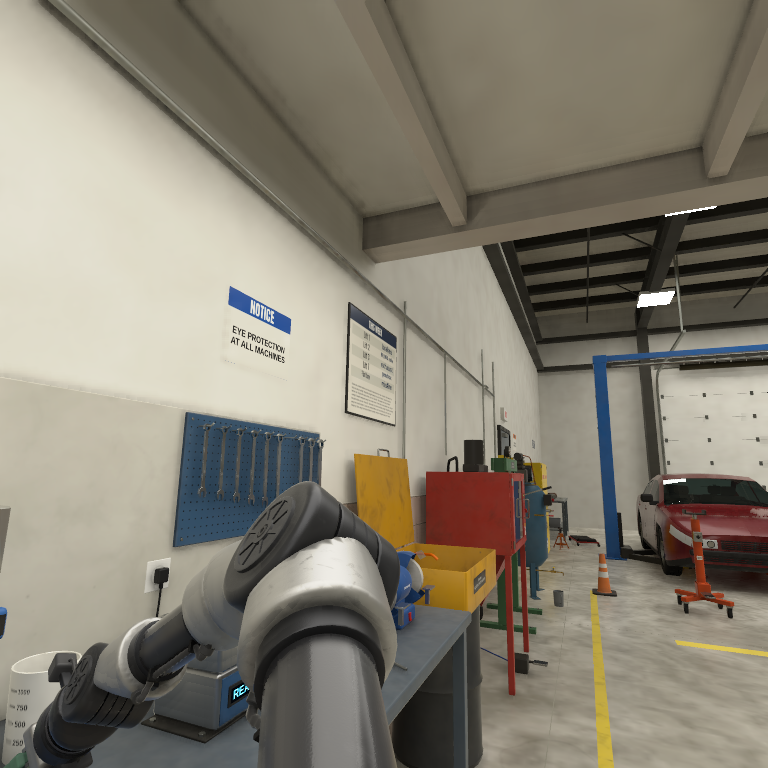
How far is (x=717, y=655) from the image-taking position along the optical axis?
148.11 inches

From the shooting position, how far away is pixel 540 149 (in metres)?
2.26

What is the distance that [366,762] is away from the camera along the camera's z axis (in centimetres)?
19.5

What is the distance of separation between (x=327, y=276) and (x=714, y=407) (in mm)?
13728

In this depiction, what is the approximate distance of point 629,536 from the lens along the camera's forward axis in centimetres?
1148.2

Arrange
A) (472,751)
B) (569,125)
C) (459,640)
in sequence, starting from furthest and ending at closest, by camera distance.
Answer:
(472,751) > (569,125) > (459,640)

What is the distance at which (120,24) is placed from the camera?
1.36 m

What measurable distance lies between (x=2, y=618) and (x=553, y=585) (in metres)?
6.57

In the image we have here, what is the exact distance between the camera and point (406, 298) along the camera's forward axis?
11.655ft

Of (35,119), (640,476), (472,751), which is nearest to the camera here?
(35,119)

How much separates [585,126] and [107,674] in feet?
8.12

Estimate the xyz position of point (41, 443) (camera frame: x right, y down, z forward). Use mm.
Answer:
(-776, 135, 1068)

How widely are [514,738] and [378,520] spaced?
1356 mm

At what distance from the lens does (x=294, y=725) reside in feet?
0.69

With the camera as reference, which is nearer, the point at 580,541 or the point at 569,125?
the point at 569,125

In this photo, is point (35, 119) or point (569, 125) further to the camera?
point (569, 125)

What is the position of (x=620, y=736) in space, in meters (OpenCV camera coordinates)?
(1.281, 1.909, 2.554)

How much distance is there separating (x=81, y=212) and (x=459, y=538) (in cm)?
289.7

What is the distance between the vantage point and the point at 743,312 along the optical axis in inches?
503.65

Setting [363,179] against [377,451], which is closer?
[363,179]

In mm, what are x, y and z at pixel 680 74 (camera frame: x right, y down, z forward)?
(1148, -1198, 1826)

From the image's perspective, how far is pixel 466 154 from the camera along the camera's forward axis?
2301 millimetres

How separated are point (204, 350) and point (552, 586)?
5911 mm
